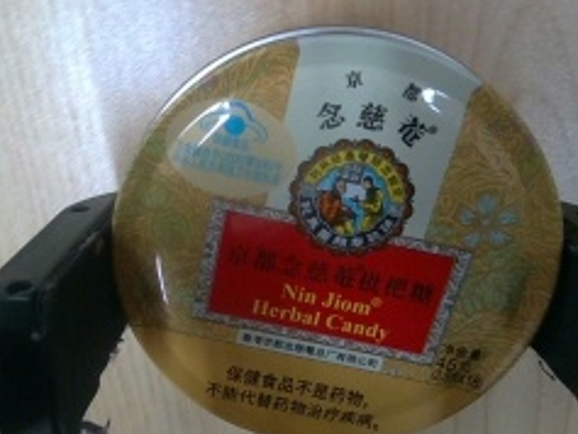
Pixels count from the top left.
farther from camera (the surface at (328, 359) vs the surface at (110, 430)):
surface at (110, 430)
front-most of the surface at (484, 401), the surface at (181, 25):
surface at (181, 25)
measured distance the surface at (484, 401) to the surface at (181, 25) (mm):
104
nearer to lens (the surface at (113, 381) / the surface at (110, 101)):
surface at (110, 101)
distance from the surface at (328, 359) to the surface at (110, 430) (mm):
77
